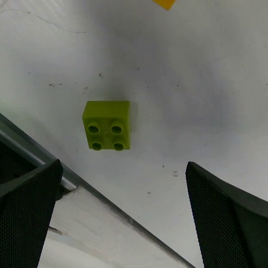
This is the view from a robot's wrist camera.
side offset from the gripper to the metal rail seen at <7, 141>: 10.2 cm left.
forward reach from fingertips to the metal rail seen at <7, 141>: 4.2 cm.
